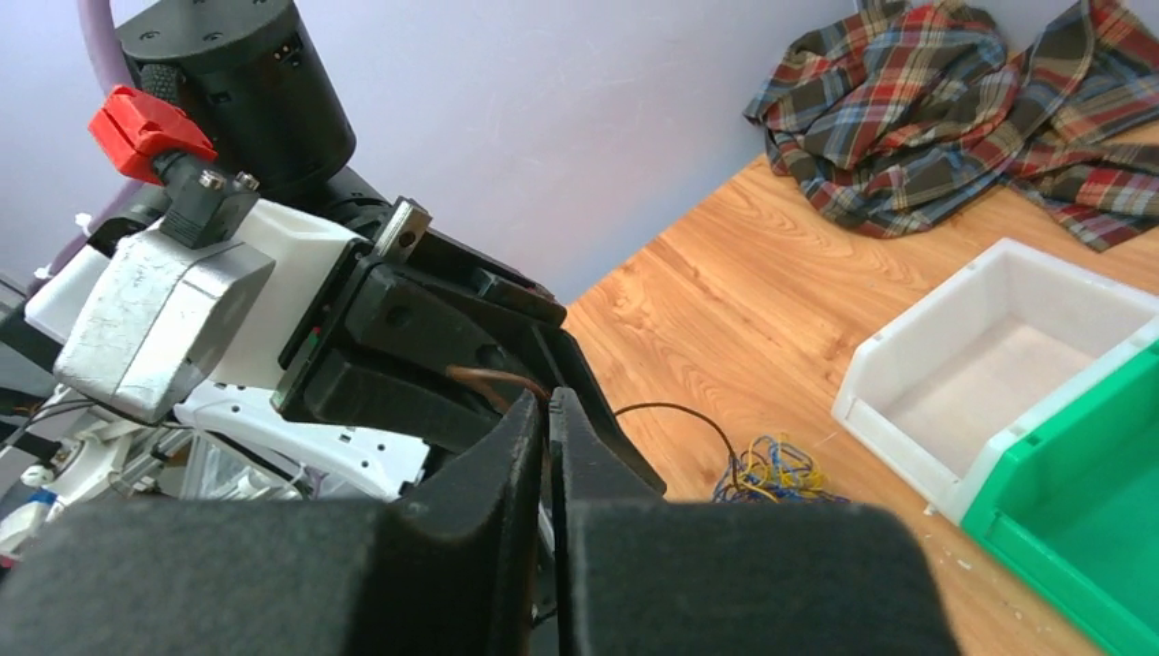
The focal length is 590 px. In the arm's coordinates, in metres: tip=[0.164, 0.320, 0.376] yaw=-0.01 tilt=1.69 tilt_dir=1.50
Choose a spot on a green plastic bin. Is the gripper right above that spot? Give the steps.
Green plastic bin: pixel (1064, 511)
Spot straight below the gripper: below the image
Gap right in the image ≈ 0.176 m
Gap up in the image ≈ 0.104 m
Image right, in the arm's axes = (cos(yaw), sin(yaw)) = (cos(-0.01), sin(-0.01)) = (1.000, -0.010)
Image up, in the arm's axes = (-sin(yaw), cos(yaw)) = (0.010, 1.000)
Move = gap right × image right + gap up × image up = 0.176 × (1.000, -0.010) + 0.104 × (0.010, 1.000) = (0.177, 0.102) m
Target = tip + move = (0.164, 0.320) + (0.177, 0.102) = (0.341, 0.422) m
Length of the move = √(0.177² + 0.102²) = 0.204 m
Lined up (within 0.02 m)? 0.204 ≥ 0.02, so no
